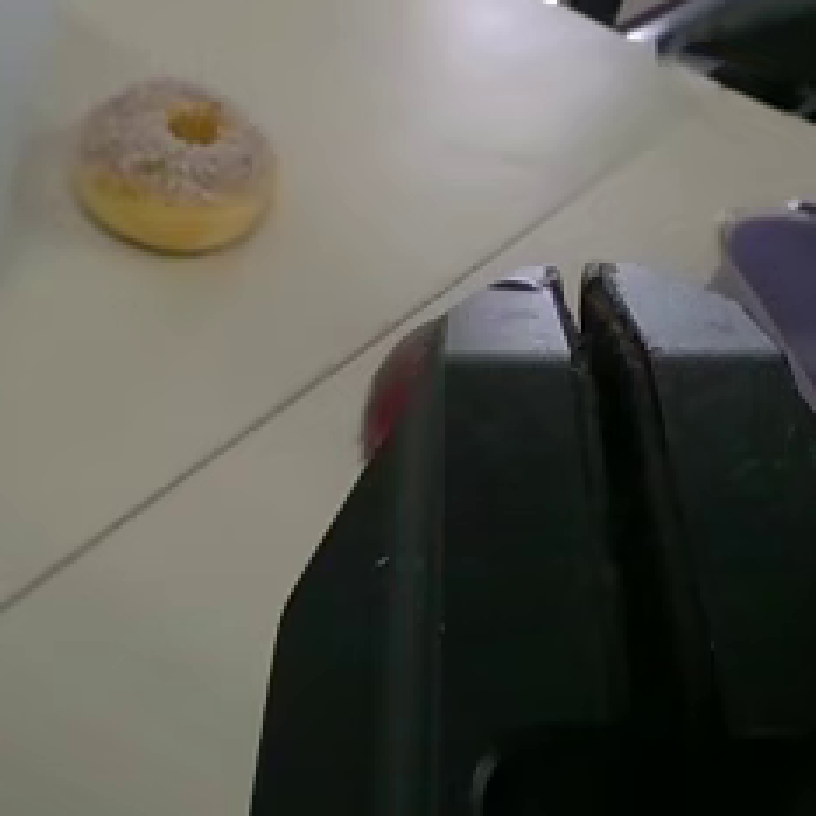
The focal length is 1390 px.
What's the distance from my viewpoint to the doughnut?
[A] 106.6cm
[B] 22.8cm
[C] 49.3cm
[C]
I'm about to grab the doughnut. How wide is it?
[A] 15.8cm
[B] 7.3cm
[B]
